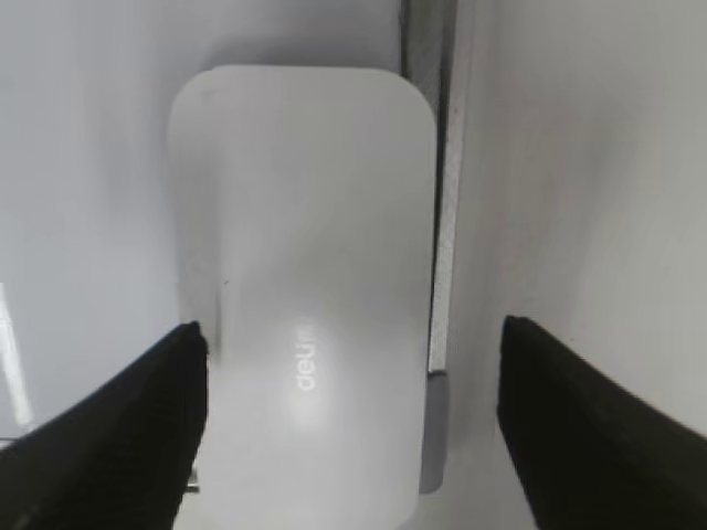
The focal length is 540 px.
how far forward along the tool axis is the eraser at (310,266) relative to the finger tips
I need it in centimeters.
Approx. 2.2 centimeters
